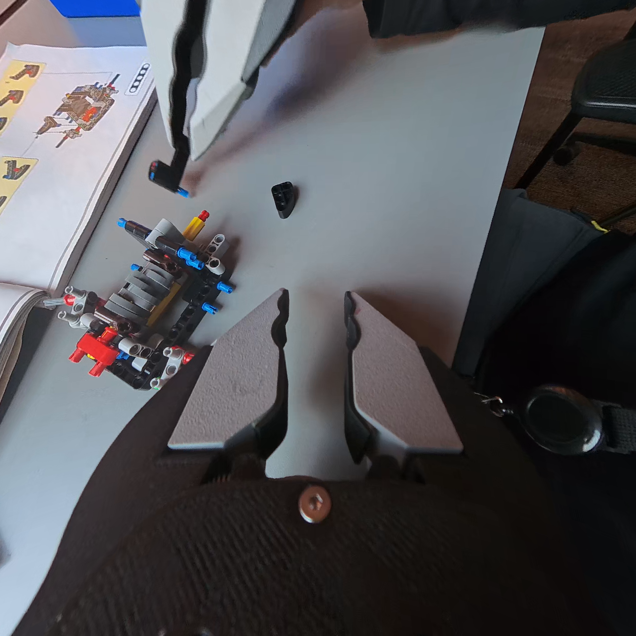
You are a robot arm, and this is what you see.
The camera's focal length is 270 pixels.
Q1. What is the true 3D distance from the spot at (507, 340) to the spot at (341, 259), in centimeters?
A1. 16.0

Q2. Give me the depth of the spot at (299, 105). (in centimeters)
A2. 22.0

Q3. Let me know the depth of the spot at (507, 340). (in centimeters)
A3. 22.1

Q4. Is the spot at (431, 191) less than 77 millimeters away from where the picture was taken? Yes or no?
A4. No.

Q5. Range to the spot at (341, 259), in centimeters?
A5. 17.3

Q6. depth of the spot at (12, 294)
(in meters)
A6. 0.173

